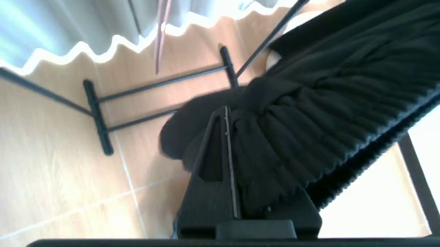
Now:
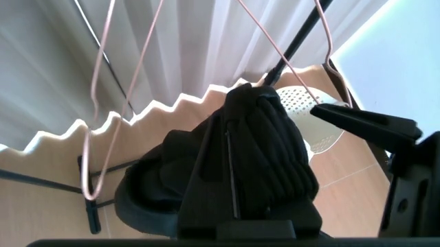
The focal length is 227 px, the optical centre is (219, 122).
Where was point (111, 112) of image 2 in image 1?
[115, 36]
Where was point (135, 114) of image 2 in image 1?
[142, 38]
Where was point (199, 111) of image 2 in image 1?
[208, 37]
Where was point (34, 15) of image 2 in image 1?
out of view
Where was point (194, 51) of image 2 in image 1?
out of view
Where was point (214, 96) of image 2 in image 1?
[226, 23]
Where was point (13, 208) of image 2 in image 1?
[24, 128]
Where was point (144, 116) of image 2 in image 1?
[151, 42]
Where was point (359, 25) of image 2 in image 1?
out of view
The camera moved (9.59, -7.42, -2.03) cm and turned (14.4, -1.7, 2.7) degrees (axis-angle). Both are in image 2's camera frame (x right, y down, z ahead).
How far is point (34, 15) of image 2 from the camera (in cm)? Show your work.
Same point in image 1: out of view, so can't triangulate
Depth by eye ~ 64.1 cm
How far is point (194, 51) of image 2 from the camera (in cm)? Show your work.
Same point in image 1: out of view, so can't triangulate
Depth by eye ~ 106.2 cm
